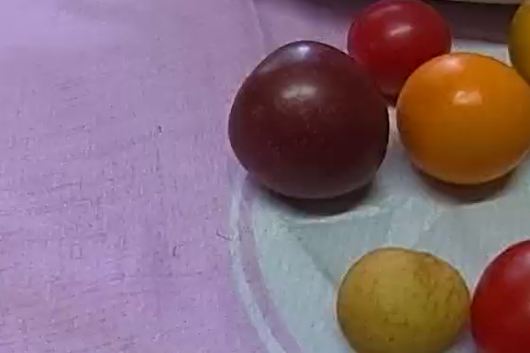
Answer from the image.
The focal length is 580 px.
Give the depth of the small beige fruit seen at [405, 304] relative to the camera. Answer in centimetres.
Maybe 11.1 cm.
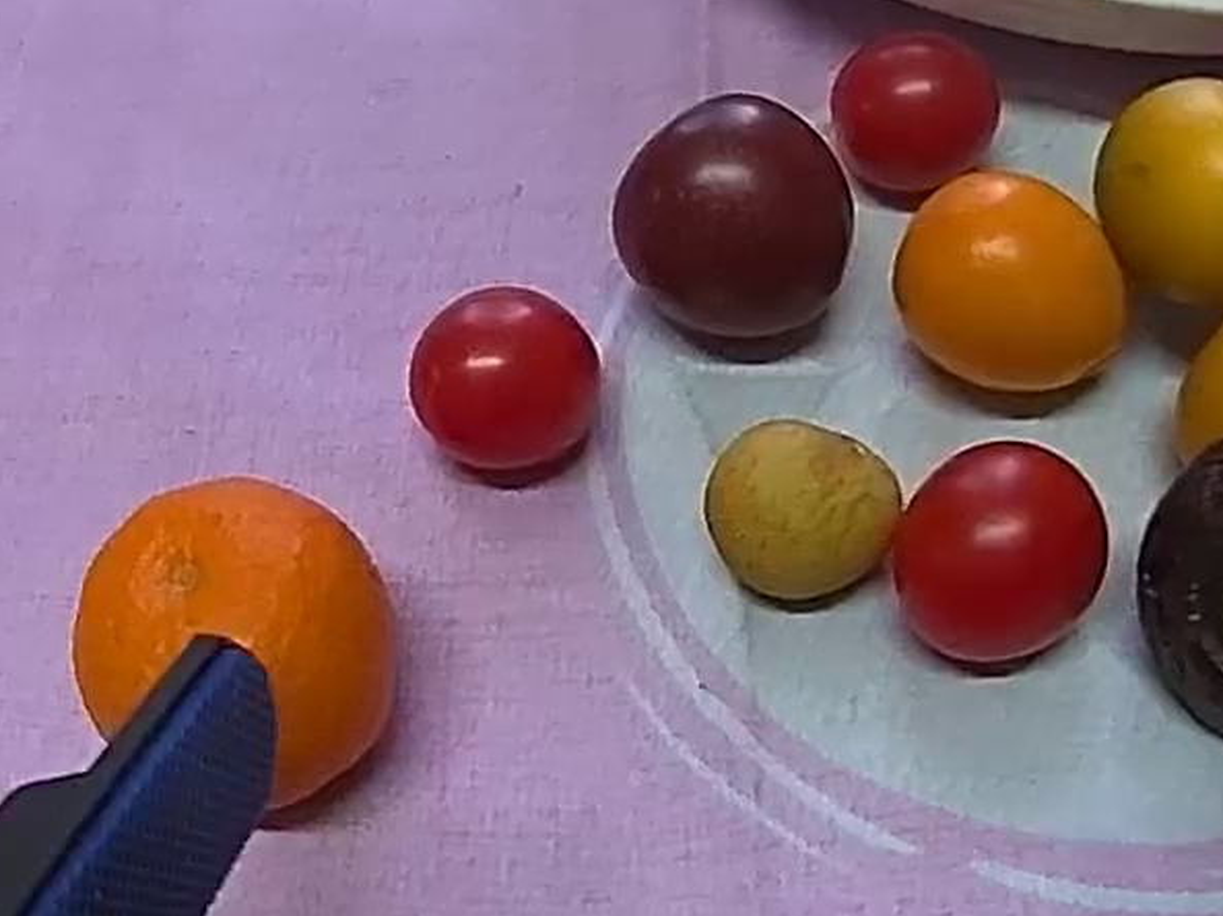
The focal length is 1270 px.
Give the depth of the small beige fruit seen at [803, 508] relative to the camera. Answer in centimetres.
Maybe 17.1 cm.
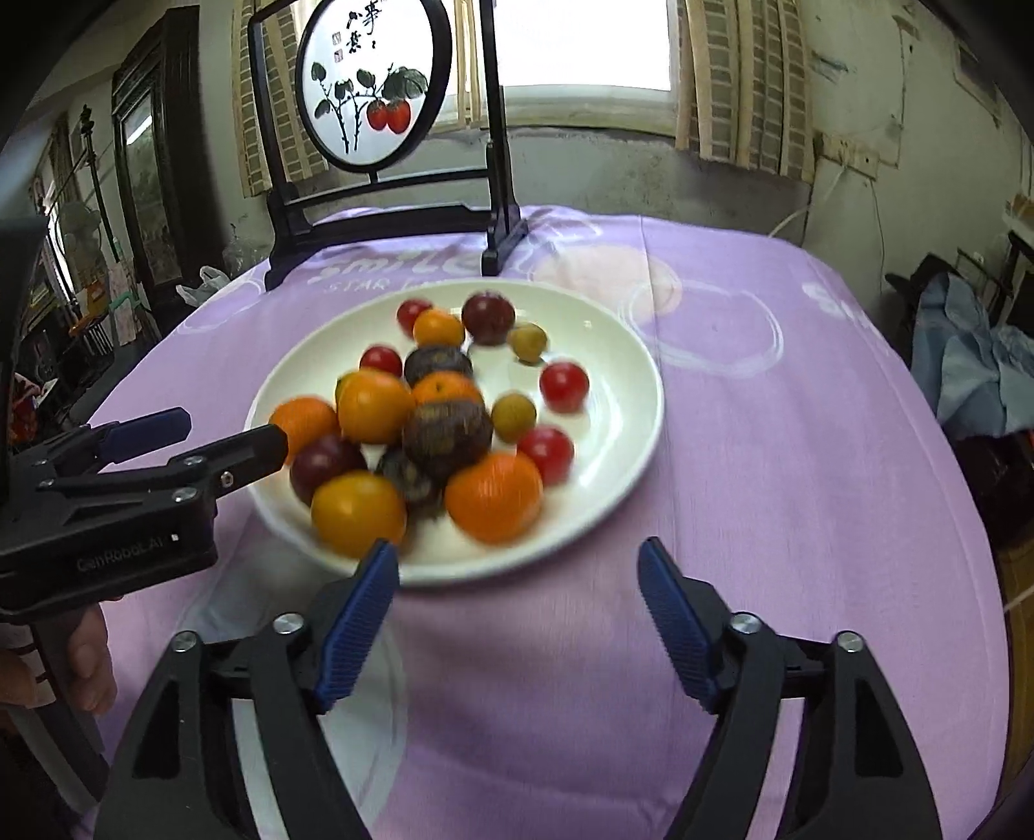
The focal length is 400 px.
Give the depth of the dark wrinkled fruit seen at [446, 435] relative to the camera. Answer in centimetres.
Maybe 16.2 cm.
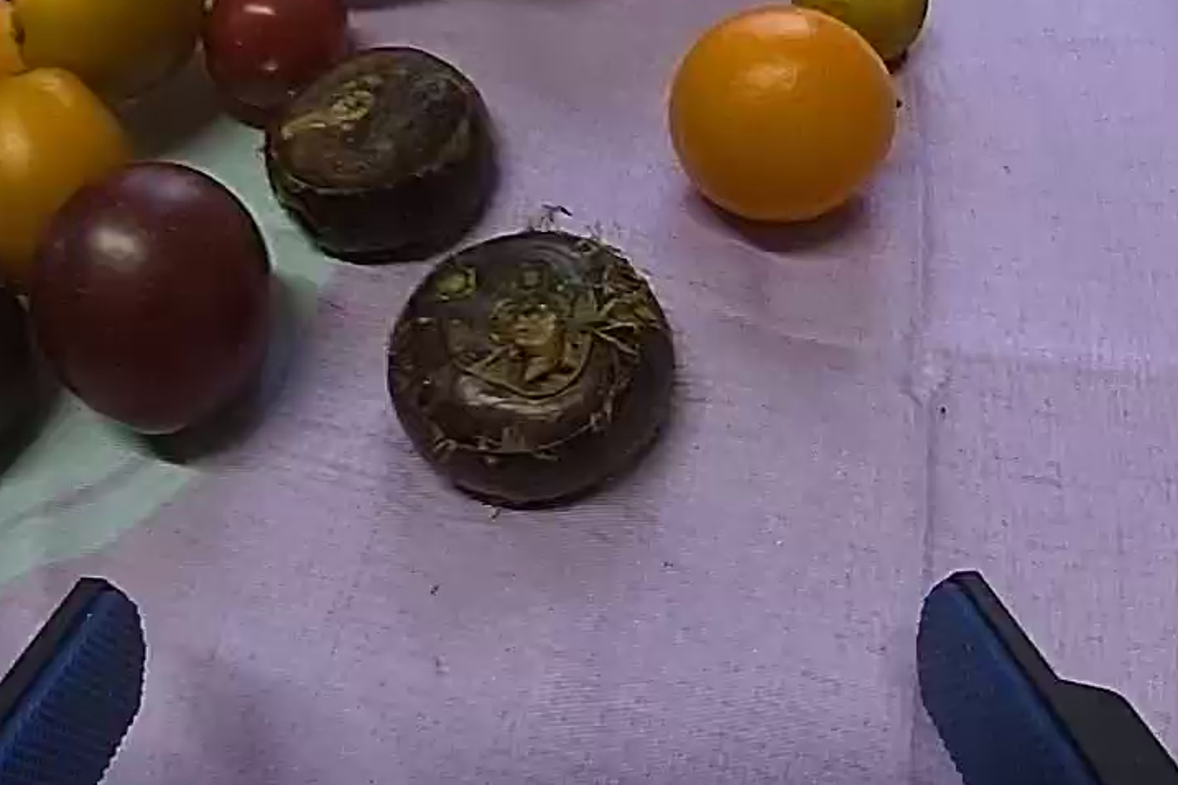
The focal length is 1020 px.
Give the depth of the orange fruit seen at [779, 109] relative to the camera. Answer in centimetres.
Maybe 15.6 cm.
